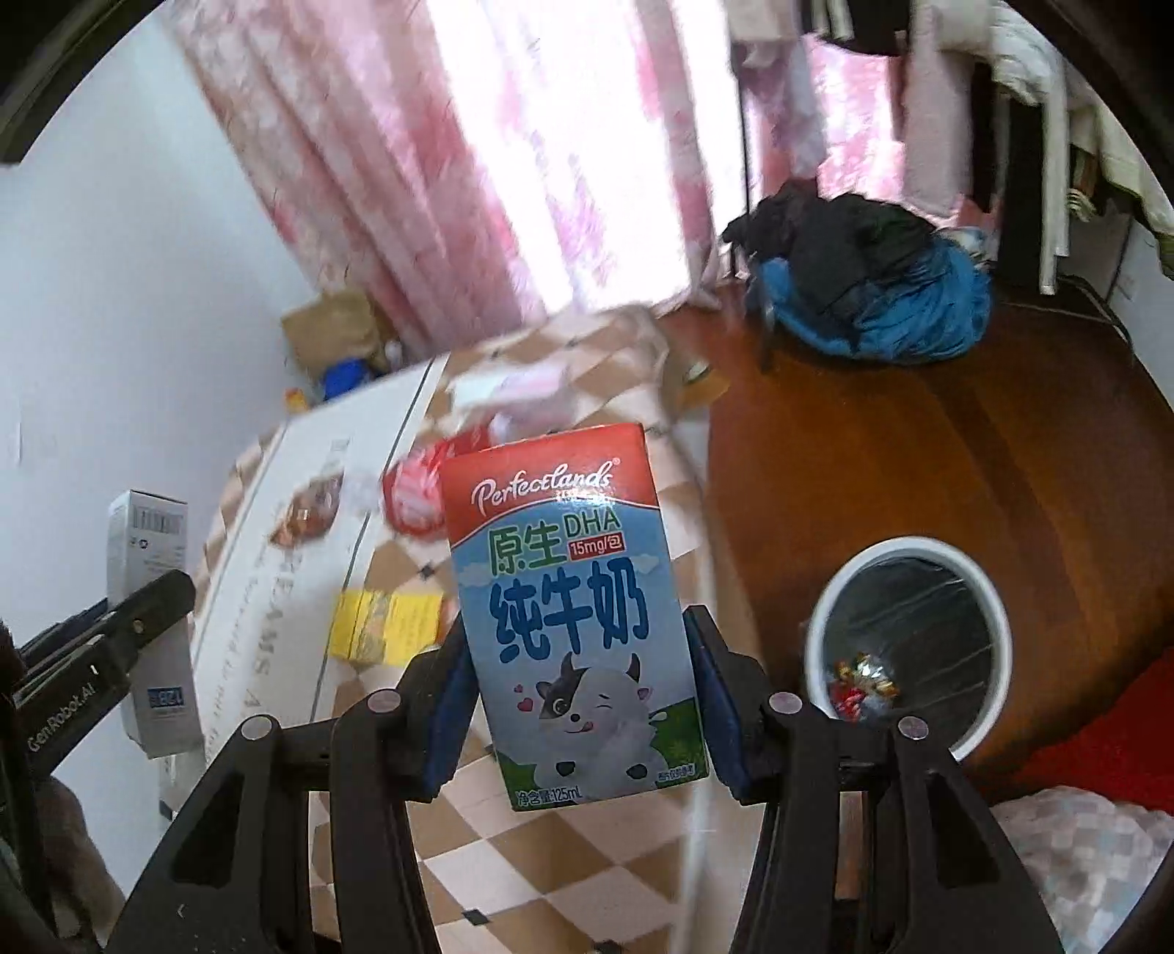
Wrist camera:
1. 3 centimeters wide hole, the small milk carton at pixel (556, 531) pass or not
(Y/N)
N
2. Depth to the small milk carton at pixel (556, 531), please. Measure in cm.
9.9 centimeters
